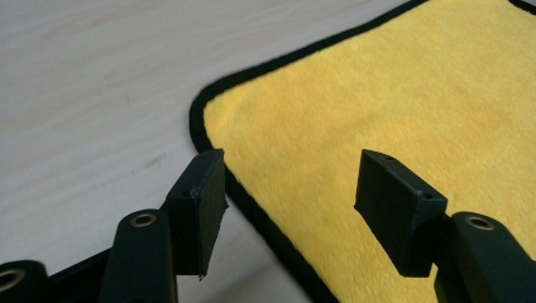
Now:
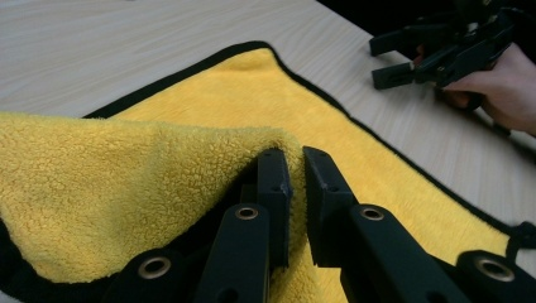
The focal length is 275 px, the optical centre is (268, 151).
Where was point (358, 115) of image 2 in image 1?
out of view
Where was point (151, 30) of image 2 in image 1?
out of view
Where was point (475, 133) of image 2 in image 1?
out of view
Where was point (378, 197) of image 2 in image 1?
out of view
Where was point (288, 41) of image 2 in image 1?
out of view
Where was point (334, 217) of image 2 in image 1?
on the gripper
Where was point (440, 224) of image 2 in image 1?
out of view
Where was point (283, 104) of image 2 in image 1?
[491, 35]
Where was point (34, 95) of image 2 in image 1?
[305, 13]
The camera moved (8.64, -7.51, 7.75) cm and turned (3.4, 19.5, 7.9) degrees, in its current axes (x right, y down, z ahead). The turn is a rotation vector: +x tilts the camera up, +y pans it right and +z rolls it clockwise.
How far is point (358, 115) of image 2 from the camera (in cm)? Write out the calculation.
In image 1: out of view, so can't triangulate
Depth by eye ~ 28.0 cm
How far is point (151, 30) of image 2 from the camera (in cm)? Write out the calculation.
In image 1: out of view, so can't triangulate
Depth by eye ~ 26.3 cm
